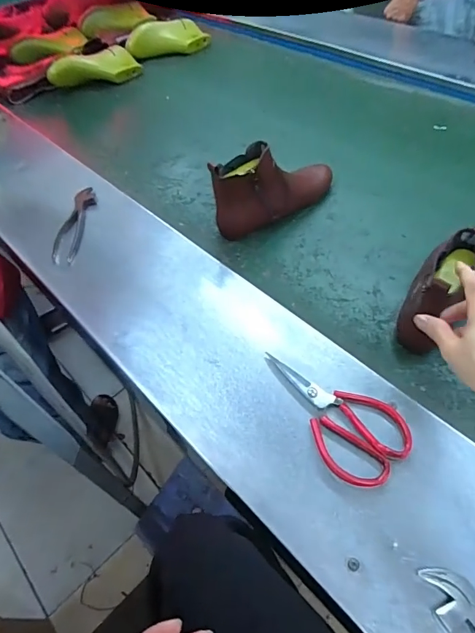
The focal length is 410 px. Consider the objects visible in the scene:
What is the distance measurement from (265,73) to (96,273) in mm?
874

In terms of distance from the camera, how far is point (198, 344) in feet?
1.916

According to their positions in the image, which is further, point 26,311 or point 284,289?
point 26,311

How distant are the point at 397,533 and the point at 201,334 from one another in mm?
340

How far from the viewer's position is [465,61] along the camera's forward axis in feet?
3.356

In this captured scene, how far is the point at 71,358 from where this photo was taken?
5.037 feet

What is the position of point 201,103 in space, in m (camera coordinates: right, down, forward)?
(-0.097, -0.575, 1.106)

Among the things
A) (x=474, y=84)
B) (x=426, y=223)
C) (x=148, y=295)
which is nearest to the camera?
(x=148, y=295)

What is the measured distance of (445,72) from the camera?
3.370 ft

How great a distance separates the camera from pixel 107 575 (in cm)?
112.4

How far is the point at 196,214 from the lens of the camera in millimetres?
799

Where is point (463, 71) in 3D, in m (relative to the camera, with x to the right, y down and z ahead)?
(0.556, -0.602, 1.004)

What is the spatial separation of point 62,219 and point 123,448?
83.9 cm

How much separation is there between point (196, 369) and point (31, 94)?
1.023m

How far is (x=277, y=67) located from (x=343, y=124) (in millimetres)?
377

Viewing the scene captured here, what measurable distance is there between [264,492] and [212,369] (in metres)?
0.175

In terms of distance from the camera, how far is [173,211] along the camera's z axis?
805 mm

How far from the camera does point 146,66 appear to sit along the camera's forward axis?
1205 millimetres

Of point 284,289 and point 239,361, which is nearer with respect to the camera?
point 239,361

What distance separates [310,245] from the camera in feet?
2.366

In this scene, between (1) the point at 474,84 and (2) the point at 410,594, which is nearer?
(2) the point at 410,594

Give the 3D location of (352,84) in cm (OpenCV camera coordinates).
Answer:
(30.4, -61.1, 107.9)

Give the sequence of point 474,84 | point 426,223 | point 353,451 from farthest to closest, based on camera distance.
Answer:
point 474,84
point 426,223
point 353,451
